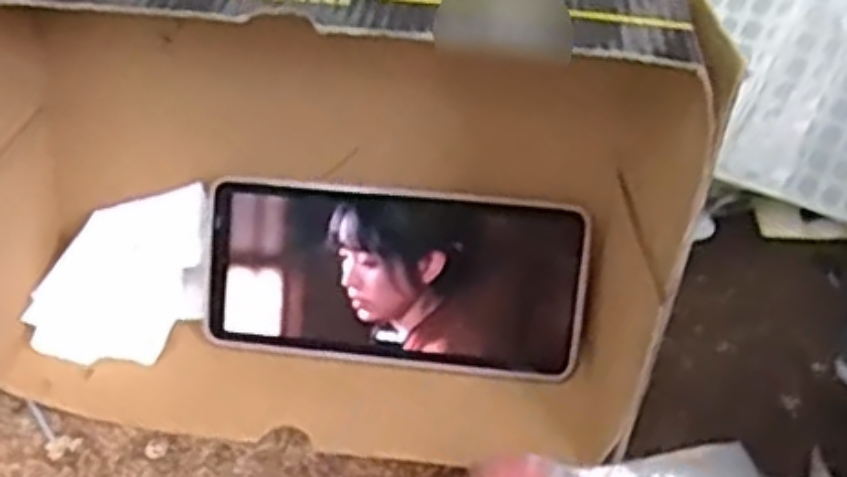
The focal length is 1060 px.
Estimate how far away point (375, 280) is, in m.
0.46
